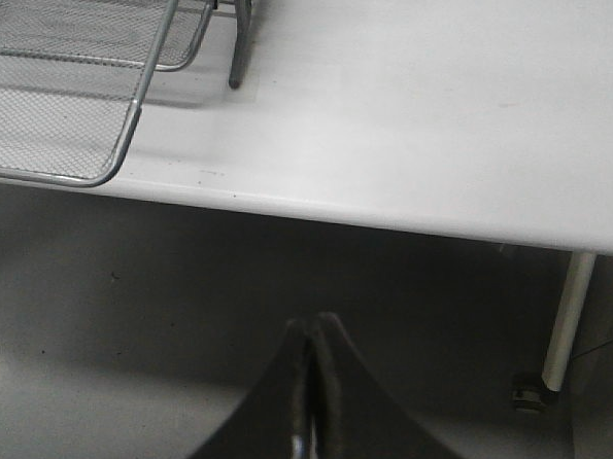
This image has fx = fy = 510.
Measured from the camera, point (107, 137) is 440 mm away.
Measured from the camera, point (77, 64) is 478 mm away.
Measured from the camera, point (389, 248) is 1192 mm away.
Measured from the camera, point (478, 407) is 1049 mm away.
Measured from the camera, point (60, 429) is 1055 mm away.
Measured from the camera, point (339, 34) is 489 mm away.
